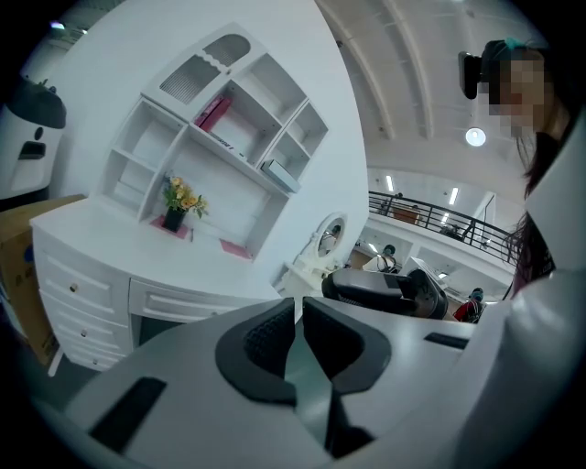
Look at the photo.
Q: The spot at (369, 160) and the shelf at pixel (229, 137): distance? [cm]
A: ~613 centimeters
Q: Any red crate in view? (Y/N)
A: N
